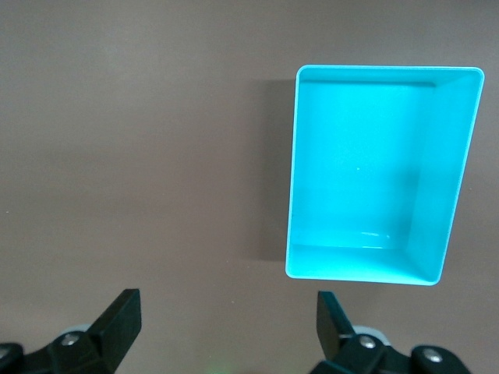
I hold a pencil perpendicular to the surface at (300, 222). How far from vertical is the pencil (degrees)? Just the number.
1
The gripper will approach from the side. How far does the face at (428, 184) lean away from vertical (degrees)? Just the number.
3
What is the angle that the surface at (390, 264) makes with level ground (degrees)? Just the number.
89
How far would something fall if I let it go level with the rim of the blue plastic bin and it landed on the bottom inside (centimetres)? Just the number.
10.1
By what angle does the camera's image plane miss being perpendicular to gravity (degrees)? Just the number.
16
